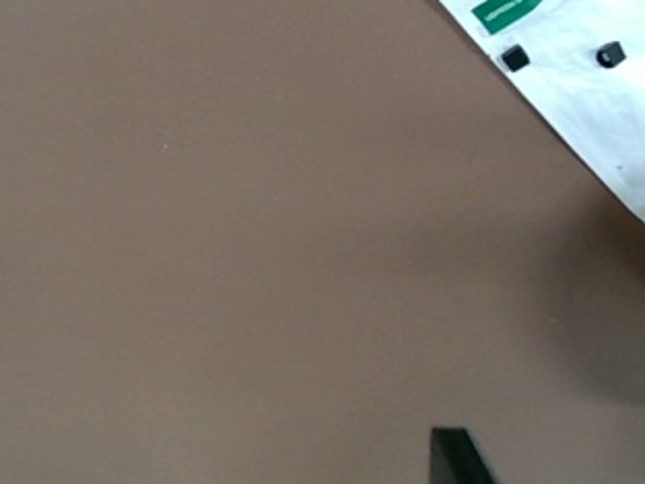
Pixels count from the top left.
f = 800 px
- Distance of the spot at pixel [417, 50] relative to the spot at pixel [336, 388] in meters?
- About 0.265 metres
- Distance of the spot at pixel [89, 377] relative to the spot at pixel [481, 184] in meters?
- About 0.326 metres
- Distance of the spot at pixel [273, 211] relative to the spot at pixel [538, 217] in meters?
- About 0.195 metres
- Please report the distance between the lens and the spot at pixel [538, 217]. Give it in meters.
- About 0.600 metres
- Say the depth of the spot at pixel [273, 211]. Give it in meters.
- About 0.575 metres
- Guess how far the spot at pixel [481, 184] is from the lens. Give it in meters.
- About 0.585 metres
- Guess how far the spot at pixel [89, 377] is from the lens. Give it in meters.
- About 0.607 metres
- From the camera's point of view, is the spot at pixel [417, 50] or the spot at pixel [336, 388] farther away?
- The spot at pixel [336, 388]
